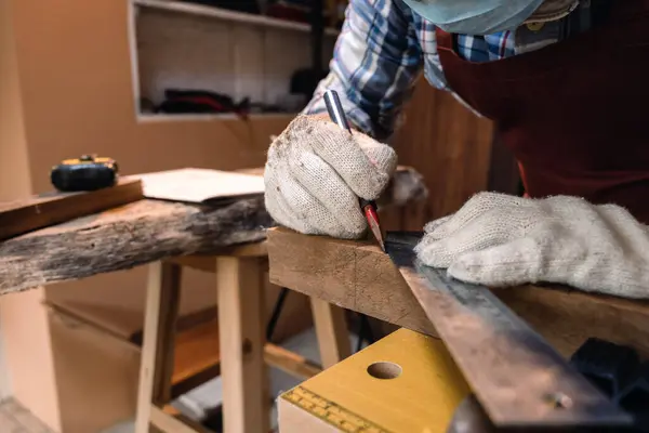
Is the distance from the camera to the white knitted glove at (325,178) greater than the distance to the tape measure at (84,173)? Reply YES or NO.
NO
how far away is the tape measure at (84,173) from the white knitted glove at (325,178)
Write numbers in words.
Thirty-two centimetres
Quick one: depth of the spot at pixel (223,197)? Write numbers in words.
Ninety-two centimetres
The spot at pixel (49,218) and the spot at pixel (357,274): which is further from the camera?
The spot at pixel (49,218)
